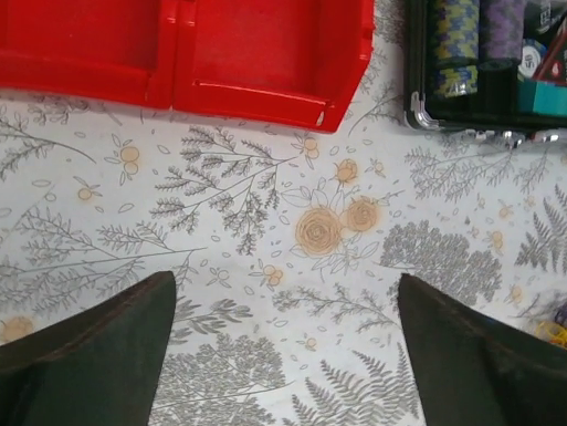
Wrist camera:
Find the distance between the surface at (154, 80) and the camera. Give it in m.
0.276 m.
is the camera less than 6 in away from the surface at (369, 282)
No.
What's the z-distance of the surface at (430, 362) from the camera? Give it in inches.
4.5 in.
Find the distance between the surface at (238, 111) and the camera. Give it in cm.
30.5 cm.
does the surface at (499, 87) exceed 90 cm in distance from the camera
No.
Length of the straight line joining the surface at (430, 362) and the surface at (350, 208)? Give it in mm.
255 mm.
